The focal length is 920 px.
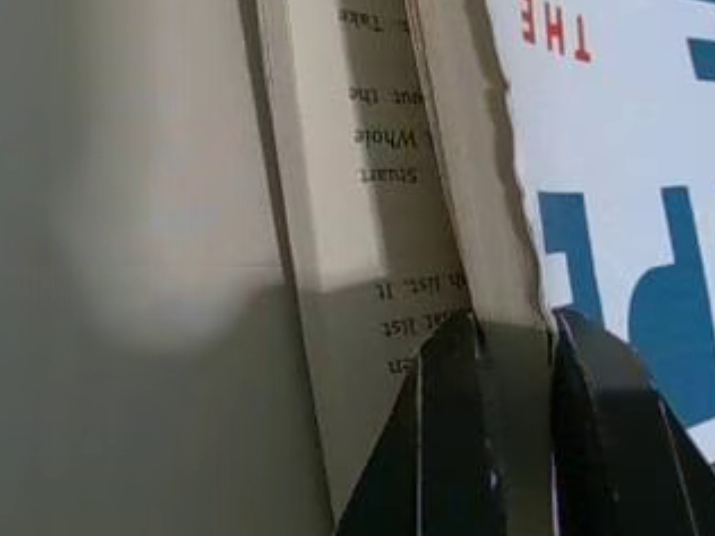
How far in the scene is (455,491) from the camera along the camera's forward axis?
0.246 feet

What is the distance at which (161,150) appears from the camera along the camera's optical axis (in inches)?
4.90

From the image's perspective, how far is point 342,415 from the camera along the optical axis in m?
0.110

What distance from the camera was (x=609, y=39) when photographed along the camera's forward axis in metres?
0.127

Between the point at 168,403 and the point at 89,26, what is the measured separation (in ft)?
0.166

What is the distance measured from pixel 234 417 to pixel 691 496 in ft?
0.208

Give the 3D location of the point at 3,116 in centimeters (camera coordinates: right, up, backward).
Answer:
(-4.2, 1.8, -11.3)

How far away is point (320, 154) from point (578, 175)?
0.032 meters

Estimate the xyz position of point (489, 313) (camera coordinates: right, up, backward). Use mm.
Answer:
(15, -5, -104)

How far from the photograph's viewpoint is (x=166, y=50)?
128 mm

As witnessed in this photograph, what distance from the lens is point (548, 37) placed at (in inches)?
4.38

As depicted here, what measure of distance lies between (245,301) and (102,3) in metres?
0.044

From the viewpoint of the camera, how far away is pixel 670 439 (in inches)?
3.10

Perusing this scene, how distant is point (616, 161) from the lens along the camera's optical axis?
4.75 inches

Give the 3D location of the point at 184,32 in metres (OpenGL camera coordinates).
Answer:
(-0.024, 0.033, -0.130)

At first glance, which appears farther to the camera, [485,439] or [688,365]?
[688,365]

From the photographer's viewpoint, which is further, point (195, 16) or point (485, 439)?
point (195, 16)

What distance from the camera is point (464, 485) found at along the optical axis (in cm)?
7.6

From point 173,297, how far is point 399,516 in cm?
5.6

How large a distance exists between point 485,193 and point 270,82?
1.28 inches

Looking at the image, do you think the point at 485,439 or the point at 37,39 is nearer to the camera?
the point at 485,439
